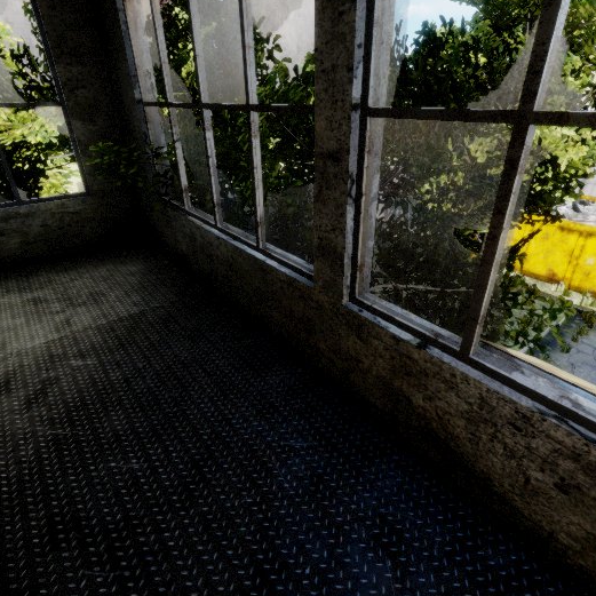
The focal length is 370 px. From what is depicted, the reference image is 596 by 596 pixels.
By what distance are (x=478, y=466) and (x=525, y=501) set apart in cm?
28

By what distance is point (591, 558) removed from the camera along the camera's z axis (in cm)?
183

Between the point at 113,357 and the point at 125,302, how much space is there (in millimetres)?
1184

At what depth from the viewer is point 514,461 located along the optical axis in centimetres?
202

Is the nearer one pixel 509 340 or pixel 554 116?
pixel 554 116

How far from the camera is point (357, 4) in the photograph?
191cm

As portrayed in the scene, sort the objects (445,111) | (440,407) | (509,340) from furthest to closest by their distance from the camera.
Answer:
(509,340), (440,407), (445,111)

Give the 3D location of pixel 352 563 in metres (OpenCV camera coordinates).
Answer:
(0.31, 1.50, 2.08)

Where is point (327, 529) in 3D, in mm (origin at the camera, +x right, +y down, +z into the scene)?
(184, 1408, 2243)

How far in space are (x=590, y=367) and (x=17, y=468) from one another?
12528mm

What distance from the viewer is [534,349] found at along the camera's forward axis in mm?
10926

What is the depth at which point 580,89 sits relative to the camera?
21290mm

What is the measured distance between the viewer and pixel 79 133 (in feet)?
18.2

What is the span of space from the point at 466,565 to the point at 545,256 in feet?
50.9

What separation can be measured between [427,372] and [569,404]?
2.45ft

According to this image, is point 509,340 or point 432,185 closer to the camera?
point 432,185

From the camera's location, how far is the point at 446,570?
2.03m

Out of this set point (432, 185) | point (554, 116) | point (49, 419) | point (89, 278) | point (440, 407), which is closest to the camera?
point (554, 116)

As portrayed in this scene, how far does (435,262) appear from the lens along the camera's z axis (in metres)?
5.18

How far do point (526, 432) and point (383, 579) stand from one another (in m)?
1.11

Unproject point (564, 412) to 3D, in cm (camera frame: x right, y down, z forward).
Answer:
(131, 56, 178)

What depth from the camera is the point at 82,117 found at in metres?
5.50

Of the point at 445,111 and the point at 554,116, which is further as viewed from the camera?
the point at 445,111
